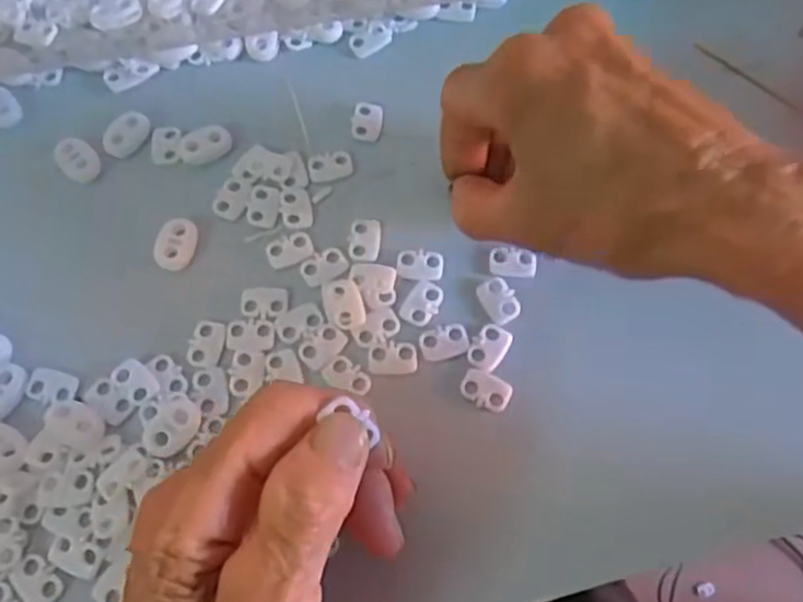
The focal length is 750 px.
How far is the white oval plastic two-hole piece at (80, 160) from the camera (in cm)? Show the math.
Edge pixels: (59, 141), (96, 178)
Physical span ≈ 2.2 cm
Span in pixels = √((96 − 59)² + (178 − 141)²) = 52 px
Depth = focal length × physical span / span in pixels = 750 × 2.2 / 52 = 31.7 cm
